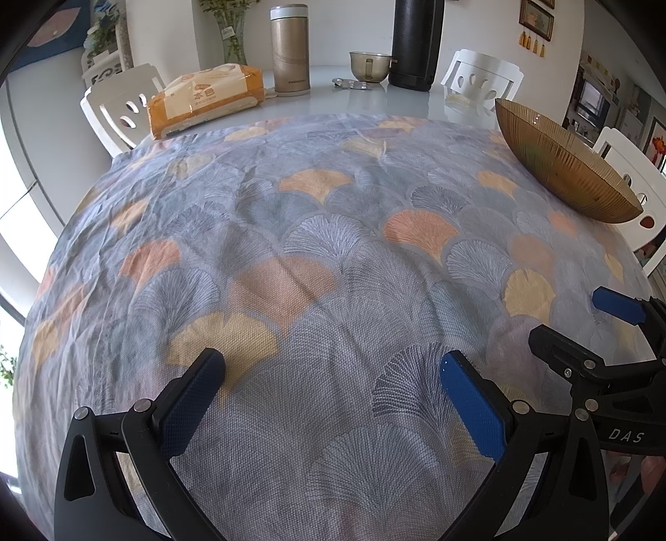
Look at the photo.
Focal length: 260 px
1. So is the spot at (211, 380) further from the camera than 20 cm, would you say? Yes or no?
No
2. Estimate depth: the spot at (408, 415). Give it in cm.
9.8 cm or so.
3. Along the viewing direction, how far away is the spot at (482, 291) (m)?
Close to 0.137 m.
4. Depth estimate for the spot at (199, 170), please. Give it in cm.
Around 21.5 cm.
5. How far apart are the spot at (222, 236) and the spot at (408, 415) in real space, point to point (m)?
Around 0.153 m, point to point.
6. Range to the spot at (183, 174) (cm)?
About 21.4 cm from the camera.
